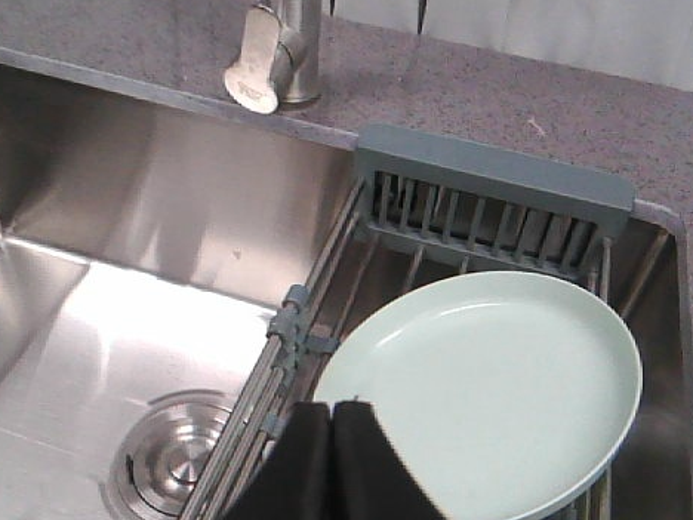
How far is point 79,17 from me, looking through this camera? -> ~25.2 inches
How far is point 95,181 from me, looking through this camera? -> ~25.3 inches
How far is point 169,129 from me, looking through this camera? -> ~23.1 inches
How far is point 637,55 from me, looking through this camera? -> ~24.2 inches
How far is point 376,34 from me, looking through this camera? -> ~25.7 inches
How far is point 329,464 from me, looking through this camera? -> ~3.7 inches
How far is point 618,40 from me, looking through this camera? -> ~24.1 inches
distance point 79,17 and point 169,129 -> ~5.9 inches
